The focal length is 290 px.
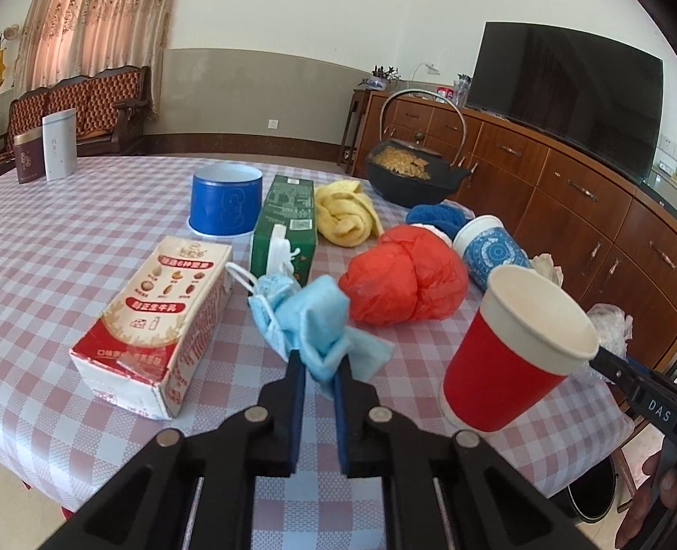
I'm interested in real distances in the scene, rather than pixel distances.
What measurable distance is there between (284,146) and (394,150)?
234.3 centimetres

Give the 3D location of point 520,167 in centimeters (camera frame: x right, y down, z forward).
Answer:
(73.5, -43.4, 91.8)

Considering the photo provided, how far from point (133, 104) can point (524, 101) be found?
2470mm

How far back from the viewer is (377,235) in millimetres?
297

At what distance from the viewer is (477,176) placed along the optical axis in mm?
1138

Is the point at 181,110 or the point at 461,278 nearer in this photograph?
the point at 461,278

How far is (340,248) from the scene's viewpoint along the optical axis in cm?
27.5

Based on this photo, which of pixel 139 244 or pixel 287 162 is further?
pixel 287 162

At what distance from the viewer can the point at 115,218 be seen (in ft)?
0.778

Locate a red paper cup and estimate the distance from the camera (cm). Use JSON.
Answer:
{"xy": [512, 356], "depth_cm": 10.1}

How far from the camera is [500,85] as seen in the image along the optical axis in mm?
1153

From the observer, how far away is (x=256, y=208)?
262 millimetres

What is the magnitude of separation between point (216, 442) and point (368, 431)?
0.040m

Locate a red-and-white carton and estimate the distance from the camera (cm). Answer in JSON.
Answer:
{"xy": [160, 323], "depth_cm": 11.2}

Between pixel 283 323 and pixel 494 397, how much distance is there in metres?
0.106

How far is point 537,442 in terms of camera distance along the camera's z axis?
130 mm

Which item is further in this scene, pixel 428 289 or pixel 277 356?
pixel 428 289

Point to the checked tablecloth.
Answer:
(44,257)

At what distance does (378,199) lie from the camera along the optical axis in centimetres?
43.3

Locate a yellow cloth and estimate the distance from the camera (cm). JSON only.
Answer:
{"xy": [346, 213], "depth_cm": 27.3}

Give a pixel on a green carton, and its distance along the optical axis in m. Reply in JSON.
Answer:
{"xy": [286, 230], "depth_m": 0.169}

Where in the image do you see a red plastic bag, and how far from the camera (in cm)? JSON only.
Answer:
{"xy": [404, 280], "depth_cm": 17.7}

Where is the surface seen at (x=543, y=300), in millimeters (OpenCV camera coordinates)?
(112, 12, 126)
